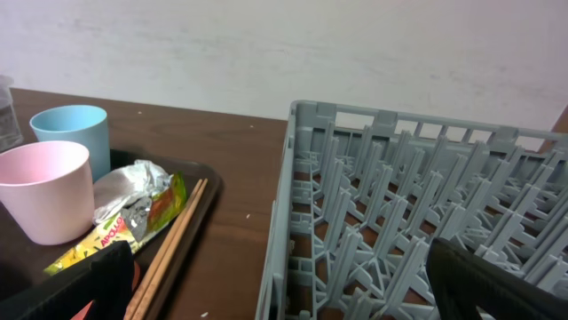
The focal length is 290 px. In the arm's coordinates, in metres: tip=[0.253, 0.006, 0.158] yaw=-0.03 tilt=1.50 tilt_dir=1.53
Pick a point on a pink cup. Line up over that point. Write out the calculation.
Pink cup: at (51, 198)
Spot straight below the gripper: below the image
Offset right in the image ~ -0.189 m
Offset up in the image ~ 0.129 m
Image right, in the arm's axes = (cos(yaw), sin(yaw)) = (cos(-0.03), sin(-0.03)) = (1.000, -0.030)
Image up, in the arm's axes = (-sin(yaw), cos(yaw)) = (0.030, 1.000)
Move = offset right * image right + offset up * image up = -0.189 * (1.000, -0.030) + 0.129 * (0.030, 1.000) = (-0.185, 0.135) m
Target = tip + move = (0.253, 0.006) + (-0.185, 0.135) = (0.068, 0.141) m
Length of the move = sqrt((-0.185)**2 + 0.135**2) = 0.229 m
Lined up before moving (within 0.02 m)? 0.229 >= 0.02, so no
